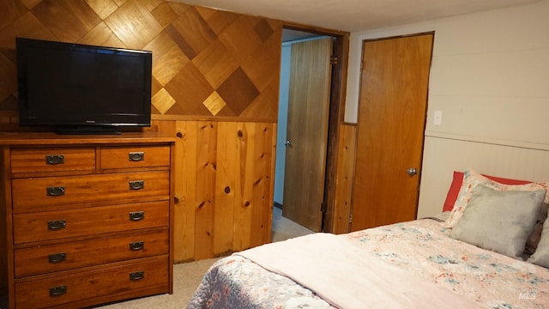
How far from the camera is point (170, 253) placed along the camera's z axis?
109 inches

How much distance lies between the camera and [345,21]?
11.4 ft

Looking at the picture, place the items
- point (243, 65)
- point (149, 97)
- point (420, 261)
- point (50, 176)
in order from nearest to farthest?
point (420, 261) → point (50, 176) → point (149, 97) → point (243, 65)

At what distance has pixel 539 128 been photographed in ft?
8.30

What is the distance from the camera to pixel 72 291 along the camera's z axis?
8.09 ft

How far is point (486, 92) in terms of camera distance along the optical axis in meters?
2.81

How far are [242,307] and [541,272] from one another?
1.48m

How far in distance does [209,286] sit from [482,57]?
2437mm

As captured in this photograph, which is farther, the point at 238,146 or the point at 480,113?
the point at 238,146

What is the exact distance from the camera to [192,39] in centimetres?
314

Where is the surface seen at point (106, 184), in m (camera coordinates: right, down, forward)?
(-1.07, 0.19, 2.50)

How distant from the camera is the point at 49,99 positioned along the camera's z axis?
2502mm

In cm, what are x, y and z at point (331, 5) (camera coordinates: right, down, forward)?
(42, -110, 292)

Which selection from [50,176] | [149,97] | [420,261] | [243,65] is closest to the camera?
[420,261]

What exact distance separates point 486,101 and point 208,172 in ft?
7.28

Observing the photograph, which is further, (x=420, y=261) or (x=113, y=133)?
(x=113, y=133)

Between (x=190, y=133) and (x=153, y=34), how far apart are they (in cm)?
81

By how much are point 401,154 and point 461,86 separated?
0.77 m

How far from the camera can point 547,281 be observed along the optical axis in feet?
6.02

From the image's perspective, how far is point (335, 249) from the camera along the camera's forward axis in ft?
6.45

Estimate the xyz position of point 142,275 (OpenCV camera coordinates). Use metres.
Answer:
(-0.90, 0.82, 2.69)

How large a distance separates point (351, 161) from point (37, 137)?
276cm

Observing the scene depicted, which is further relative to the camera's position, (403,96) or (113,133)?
(403,96)
